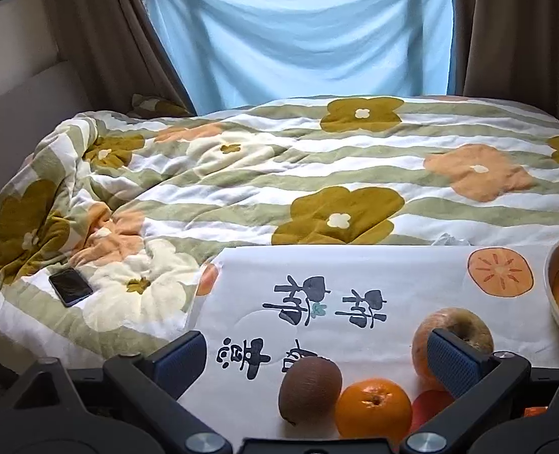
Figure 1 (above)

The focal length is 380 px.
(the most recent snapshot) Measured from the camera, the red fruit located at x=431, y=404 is 27.8 cm away.
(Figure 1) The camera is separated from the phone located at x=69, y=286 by 77.3 cm.
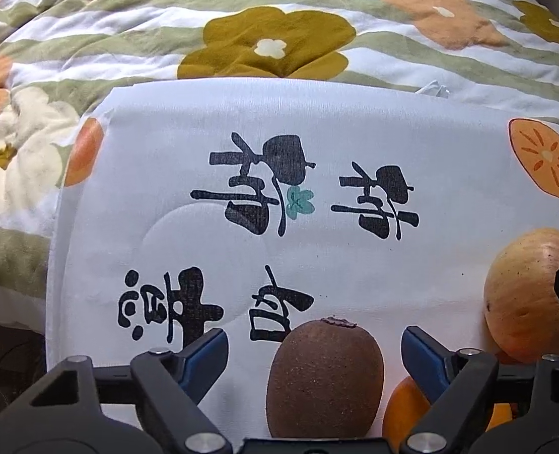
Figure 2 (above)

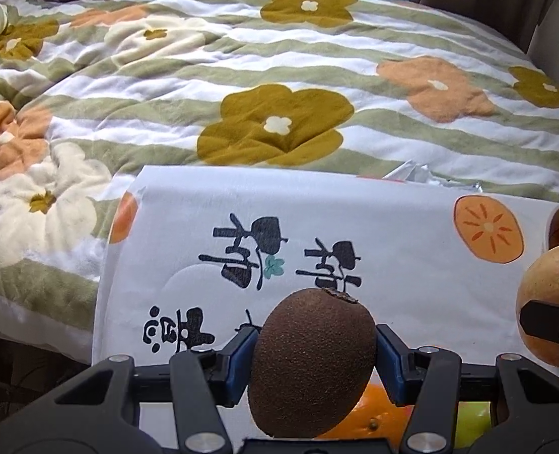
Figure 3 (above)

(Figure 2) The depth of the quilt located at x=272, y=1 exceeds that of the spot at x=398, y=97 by 34.9 cm.
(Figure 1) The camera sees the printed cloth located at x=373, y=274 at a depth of 41.4 cm.
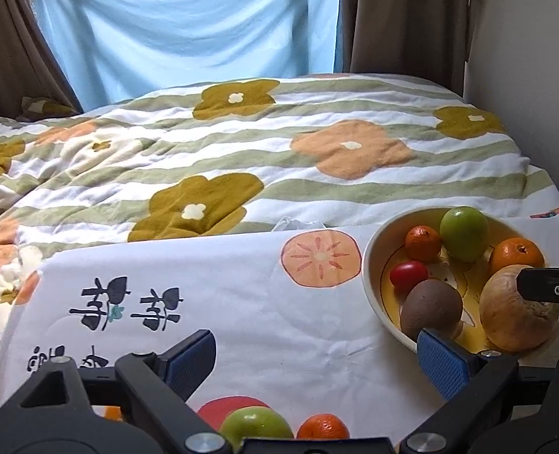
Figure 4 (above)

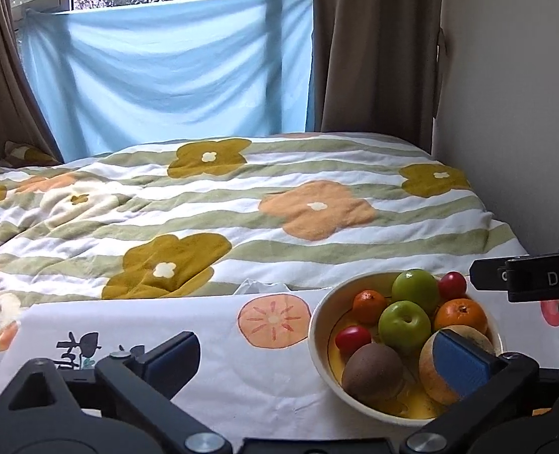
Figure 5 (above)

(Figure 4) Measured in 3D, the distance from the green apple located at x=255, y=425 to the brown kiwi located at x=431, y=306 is 16.4 cm.
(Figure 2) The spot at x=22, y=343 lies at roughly 65.1 cm from the camera.
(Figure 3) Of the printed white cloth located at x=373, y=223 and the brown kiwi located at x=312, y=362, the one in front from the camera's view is the brown kiwi.
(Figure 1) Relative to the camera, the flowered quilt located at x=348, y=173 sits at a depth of 93.1 cm.
